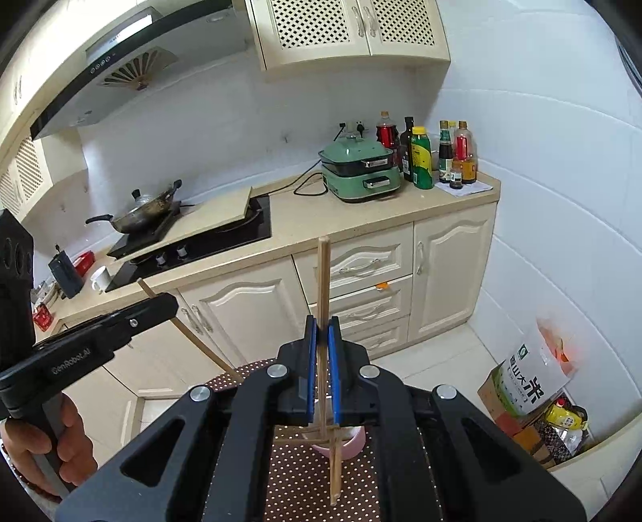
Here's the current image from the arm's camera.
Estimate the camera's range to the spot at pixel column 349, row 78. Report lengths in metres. 0.924
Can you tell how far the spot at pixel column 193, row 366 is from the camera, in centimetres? 93.4
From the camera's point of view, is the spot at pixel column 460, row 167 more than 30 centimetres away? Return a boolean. true
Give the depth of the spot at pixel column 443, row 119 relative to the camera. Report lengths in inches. 35.4
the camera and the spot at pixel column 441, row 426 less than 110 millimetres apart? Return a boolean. true
